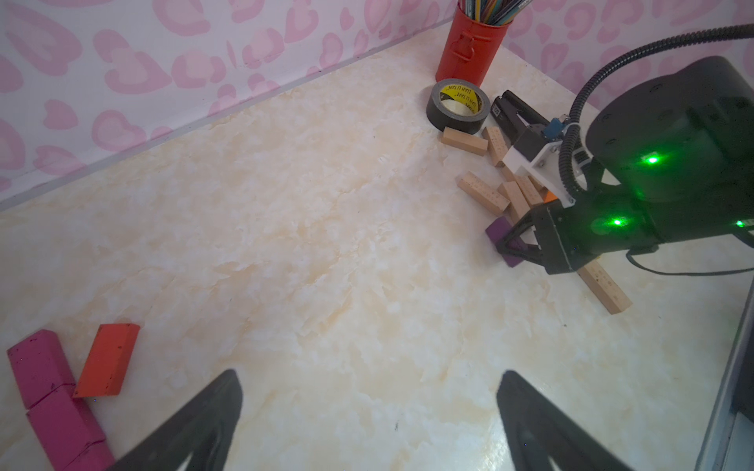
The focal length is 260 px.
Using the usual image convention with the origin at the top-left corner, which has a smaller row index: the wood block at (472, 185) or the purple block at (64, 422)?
The wood block
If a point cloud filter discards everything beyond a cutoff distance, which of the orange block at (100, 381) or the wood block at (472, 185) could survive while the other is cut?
The orange block
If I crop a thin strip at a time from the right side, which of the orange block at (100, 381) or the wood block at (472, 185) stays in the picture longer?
The orange block
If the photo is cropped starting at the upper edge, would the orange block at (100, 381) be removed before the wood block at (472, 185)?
No
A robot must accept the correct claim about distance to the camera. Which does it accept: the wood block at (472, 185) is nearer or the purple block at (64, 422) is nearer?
The purple block is nearer
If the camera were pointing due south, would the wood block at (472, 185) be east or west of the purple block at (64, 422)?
West
